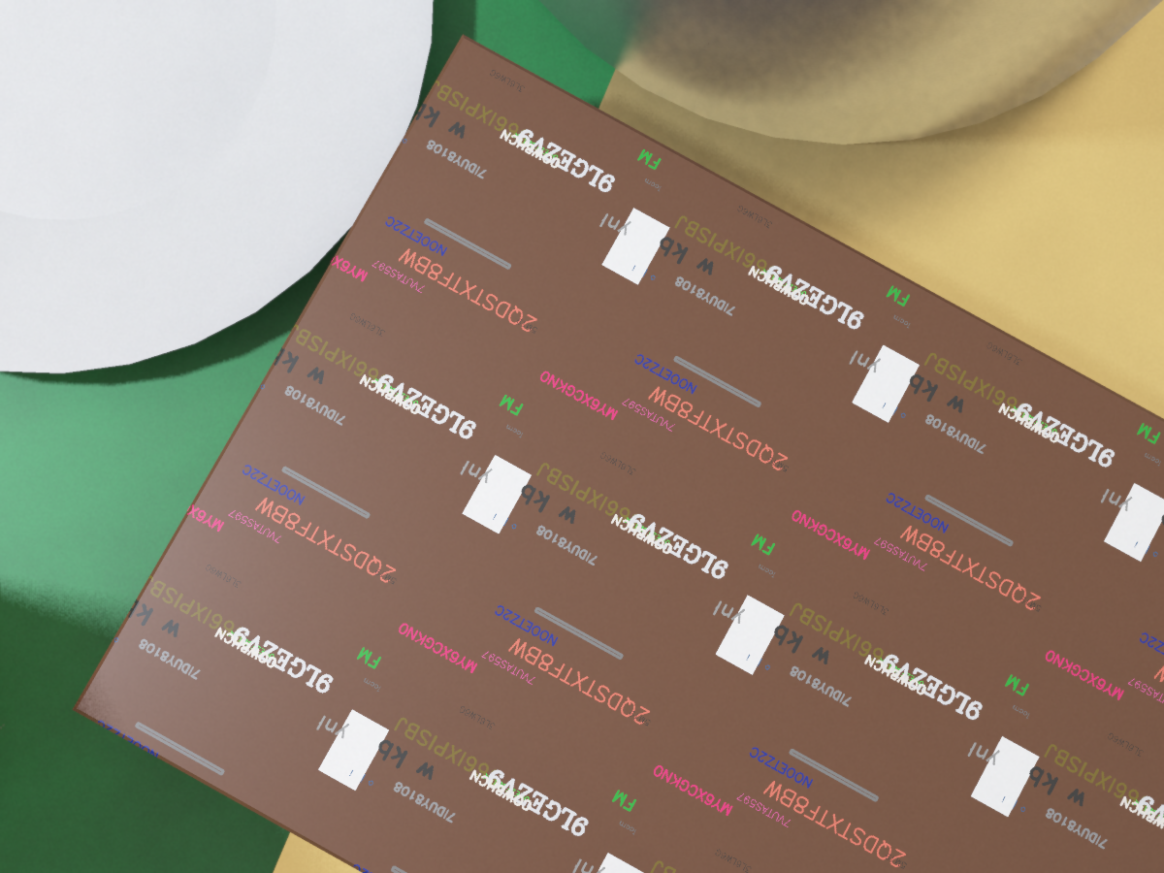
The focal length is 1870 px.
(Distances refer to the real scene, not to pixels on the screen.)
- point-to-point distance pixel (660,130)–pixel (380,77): 0.068m.
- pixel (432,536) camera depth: 0.380m.
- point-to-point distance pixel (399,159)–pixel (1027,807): 0.184m.
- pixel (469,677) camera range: 0.377m.
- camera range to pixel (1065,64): 0.419m.
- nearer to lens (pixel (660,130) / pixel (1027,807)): Pixel (1027,807).
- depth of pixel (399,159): 0.387m.
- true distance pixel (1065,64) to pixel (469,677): 0.191m.
